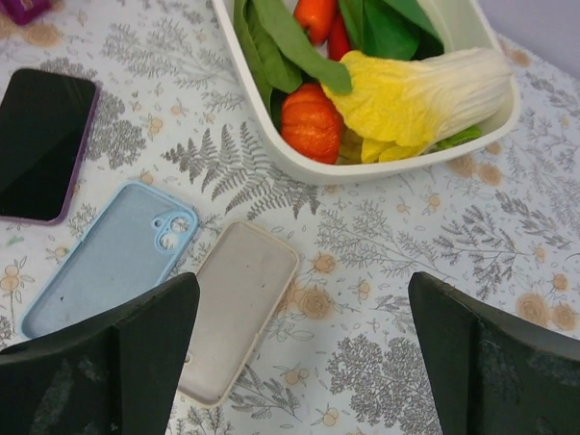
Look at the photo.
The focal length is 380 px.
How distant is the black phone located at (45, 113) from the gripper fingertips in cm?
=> about 32.3 cm
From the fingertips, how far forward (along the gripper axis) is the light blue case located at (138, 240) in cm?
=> about 12.6 cm
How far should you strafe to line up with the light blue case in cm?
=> 14.3 cm left
